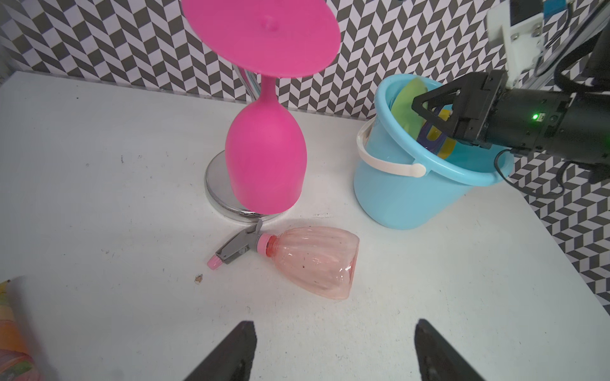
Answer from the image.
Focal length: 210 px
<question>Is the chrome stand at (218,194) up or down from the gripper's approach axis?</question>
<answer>For pointing at the chrome stand at (218,194), the required vertical shift in gripper coordinates is down.</answer>
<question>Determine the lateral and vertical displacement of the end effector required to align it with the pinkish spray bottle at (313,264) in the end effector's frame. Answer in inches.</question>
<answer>To center the pinkish spray bottle at (313,264) on the tool axis, the gripper moves 0.2 inches to the left and 4.0 inches down.</answer>
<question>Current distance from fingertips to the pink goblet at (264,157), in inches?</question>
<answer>5.0 inches in a straight line.</answer>
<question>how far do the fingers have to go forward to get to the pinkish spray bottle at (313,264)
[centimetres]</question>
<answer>The pinkish spray bottle at (313,264) is 14.3 centimetres ahead.</answer>
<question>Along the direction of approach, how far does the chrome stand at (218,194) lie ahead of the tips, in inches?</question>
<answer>9.7 inches from the fingertips.</answer>
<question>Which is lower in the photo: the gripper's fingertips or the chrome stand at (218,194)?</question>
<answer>In the photo, the gripper's fingertips appear lower than the chrome stand at (218,194).</answer>
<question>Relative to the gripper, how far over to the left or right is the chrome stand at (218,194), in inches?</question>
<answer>For the chrome stand at (218,194): 6.2 inches to the left.</answer>
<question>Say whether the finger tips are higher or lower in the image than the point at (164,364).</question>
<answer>In the image, the finger tips appear higher than the point at (164,364).</answer>
